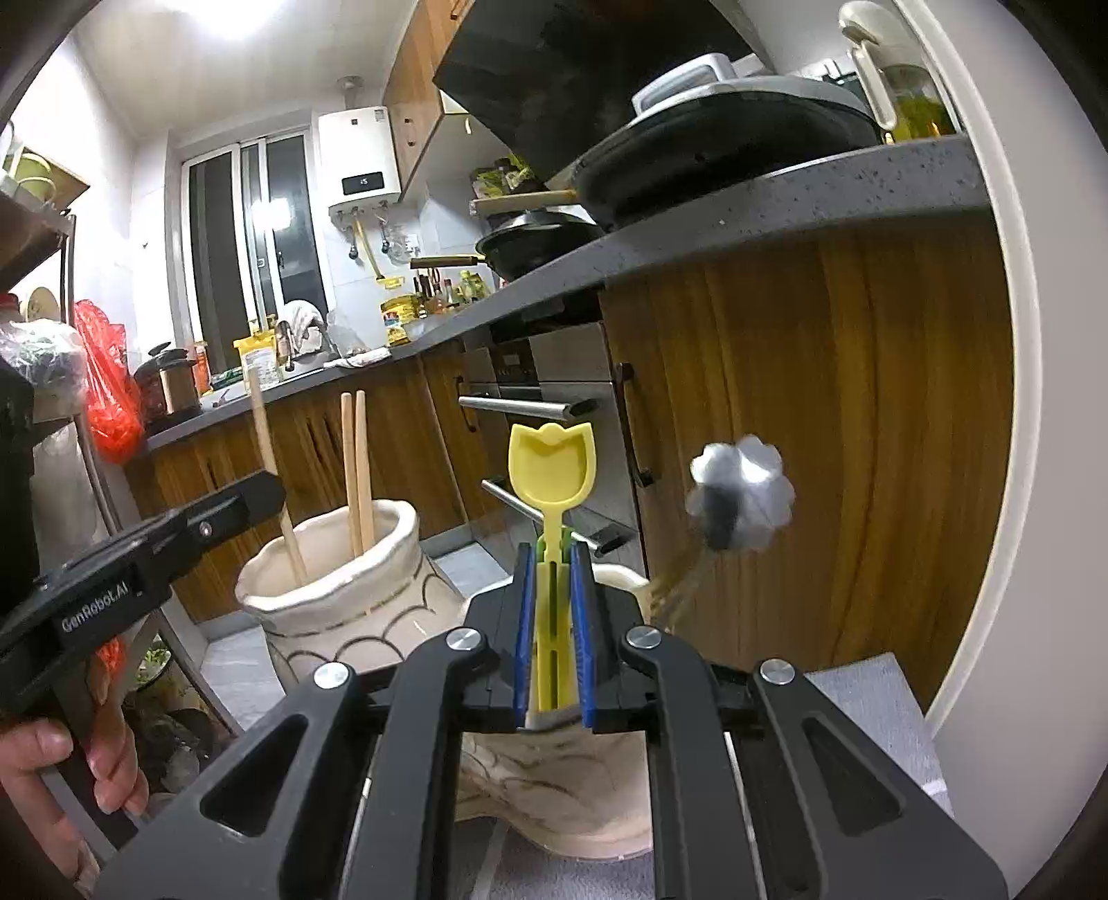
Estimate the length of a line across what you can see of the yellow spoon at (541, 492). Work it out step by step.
Actual size ≈ 2.5 cm
Opposite edges: (515, 492), (589, 492)
Apparent size = 589 - 515 = 74 px
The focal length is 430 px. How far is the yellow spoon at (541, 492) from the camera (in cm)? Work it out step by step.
Depth = focal length · actual size / apparent size = 430 · 2.5 / 74 = 14.5 cm
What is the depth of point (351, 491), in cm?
17.8
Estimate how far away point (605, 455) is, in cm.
58.7
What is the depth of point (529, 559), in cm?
11.3
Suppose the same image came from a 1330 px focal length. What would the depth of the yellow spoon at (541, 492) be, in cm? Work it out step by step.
Depth = focal length · actual size / apparent size = 1330 · 2.5 / 74 = 44.9 cm
